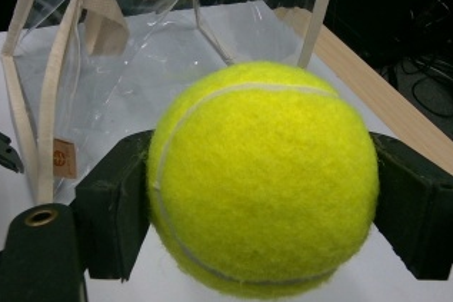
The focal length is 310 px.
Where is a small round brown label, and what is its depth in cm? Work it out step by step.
Pixel: (63, 158)
Edges: (65, 140), (65, 178)
Apparent size = 178 − 140 = 38 px
Physical size ≈ 3.1 cm
Distance from the camera = focal length × physical size ÷ apparent size = 310 × 3.1 ÷ 38 = 25.3 cm
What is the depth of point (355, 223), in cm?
7.6
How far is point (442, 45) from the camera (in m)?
1.795
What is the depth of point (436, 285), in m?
0.261
